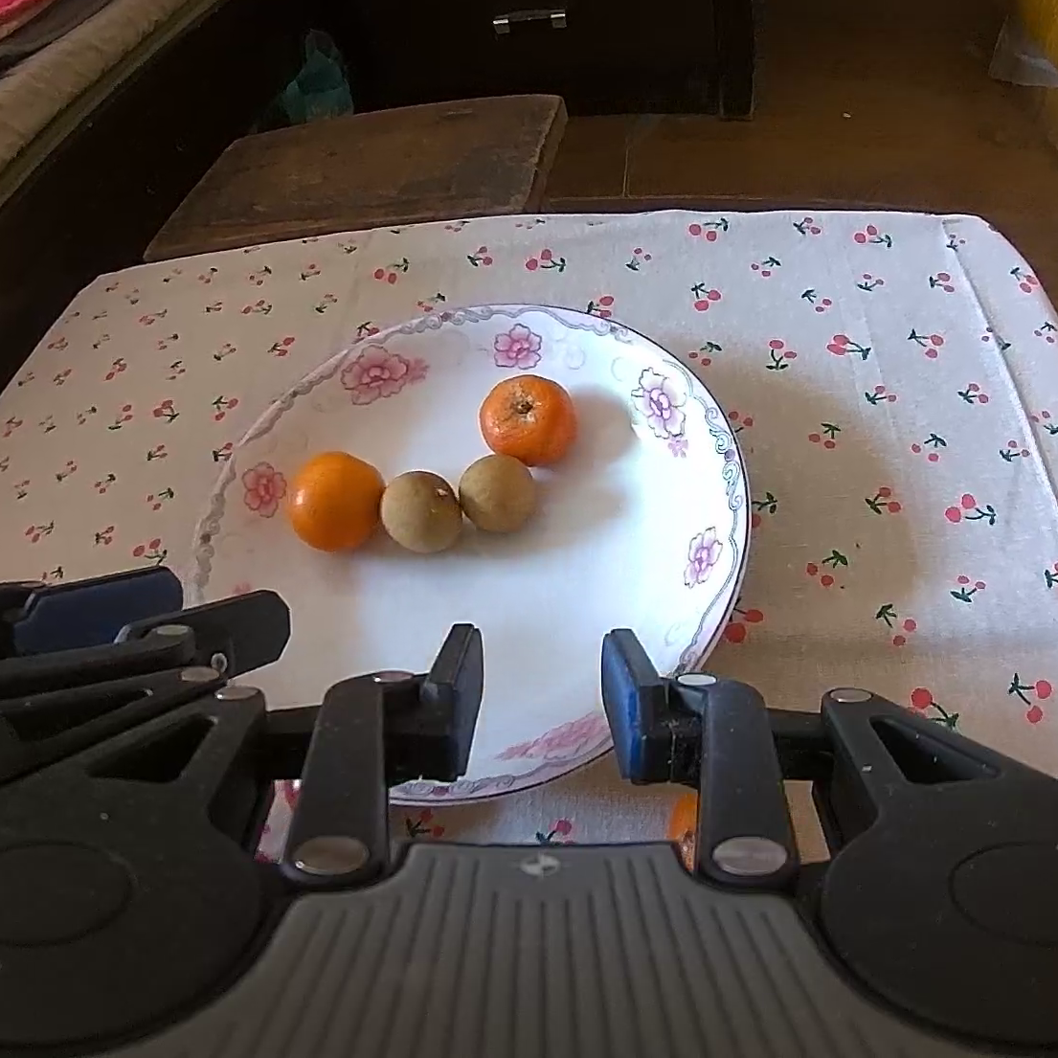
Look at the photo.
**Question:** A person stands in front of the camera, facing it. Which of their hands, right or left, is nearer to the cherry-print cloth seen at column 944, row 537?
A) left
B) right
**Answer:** A) left

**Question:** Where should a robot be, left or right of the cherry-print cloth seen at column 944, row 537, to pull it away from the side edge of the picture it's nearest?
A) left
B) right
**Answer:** A) left

